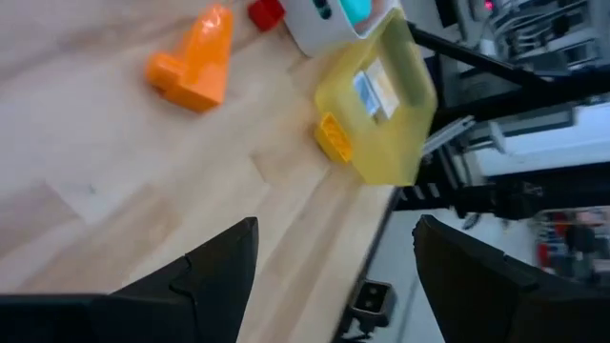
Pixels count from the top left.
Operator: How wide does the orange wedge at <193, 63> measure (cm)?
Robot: I'd say 5.5 cm.
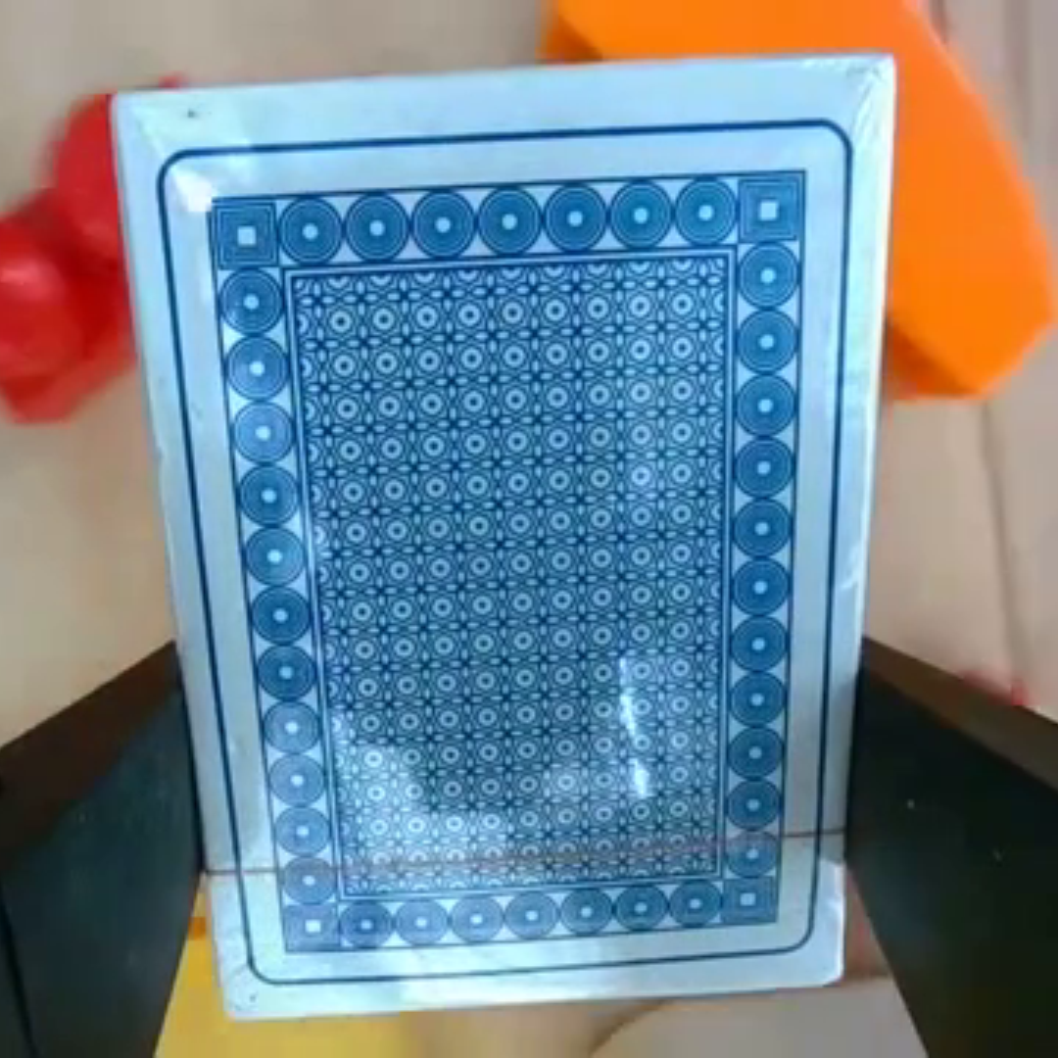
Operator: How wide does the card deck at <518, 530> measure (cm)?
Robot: I'd say 6.4 cm.
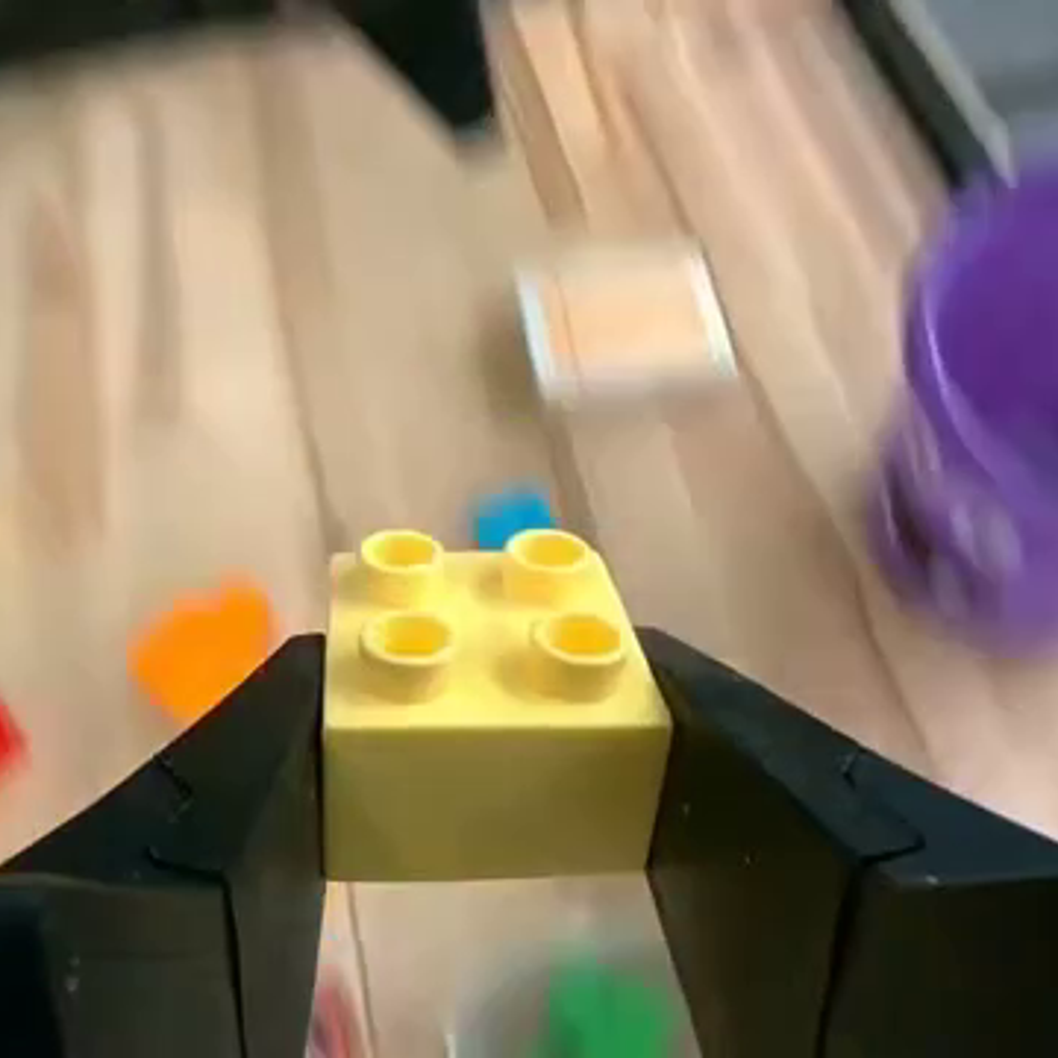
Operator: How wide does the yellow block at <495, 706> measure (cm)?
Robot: I'd say 3.2 cm.
